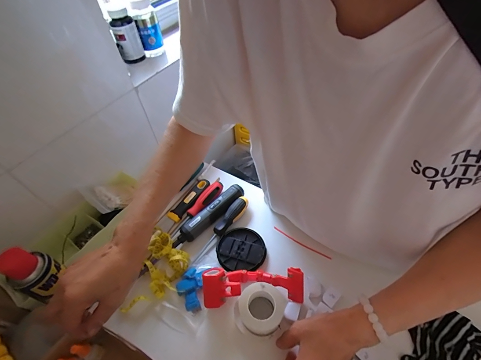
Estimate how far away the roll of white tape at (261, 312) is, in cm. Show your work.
Edges: (261, 282), (261, 336)
Physical span ≈ 8.4 cm
Apparent span = 336 − 282 = 54 px
Focal length ≈ 260 px
Depth = focal length × physical span ÷ apparent span = 260 × 8.4 ÷ 54 = 40.4 cm
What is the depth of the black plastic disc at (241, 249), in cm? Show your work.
Edges: (215, 249), (266, 249)
Physical span ≈ 9.6 cm
Apparent span = 266 − 215 = 51 px
Depth = focal length × physical span ÷ apparent span = 260 × 9.6 ÷ 51 = 48.9 cm
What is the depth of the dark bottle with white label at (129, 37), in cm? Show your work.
Edges: (119, 18), (136, 62)
Physical span ≈ 10.0 cm
Apparent span = √((136 − 119)² + (62 − 18)²) = 47 px
Depth = focal length × physical span ÷ apparent span = 260 × 10.0 ÷ 47 = 55.3 cm
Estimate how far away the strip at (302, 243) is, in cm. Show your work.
Edges: (273, 228), (330, 259)
Physical span ≈ 12.6 cm
Apparent span = √((330 − 273)² + (259 − 228)²) = 65 px
Depth = focal length × physical span ÷ apparent span = 260 × 12.6 ÷ 65 = 50.4 cm
